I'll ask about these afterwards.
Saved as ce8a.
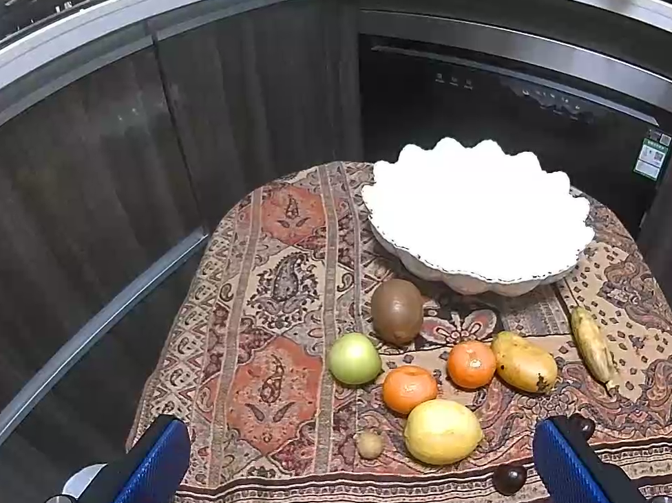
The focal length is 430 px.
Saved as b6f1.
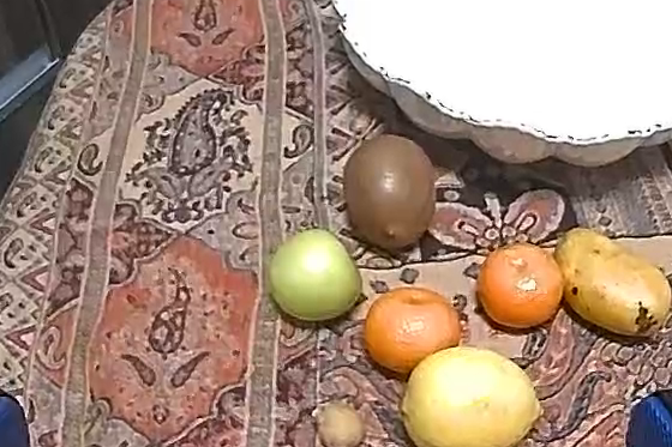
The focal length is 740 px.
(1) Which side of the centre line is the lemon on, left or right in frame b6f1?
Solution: right
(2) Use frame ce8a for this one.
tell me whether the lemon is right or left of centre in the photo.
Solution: right
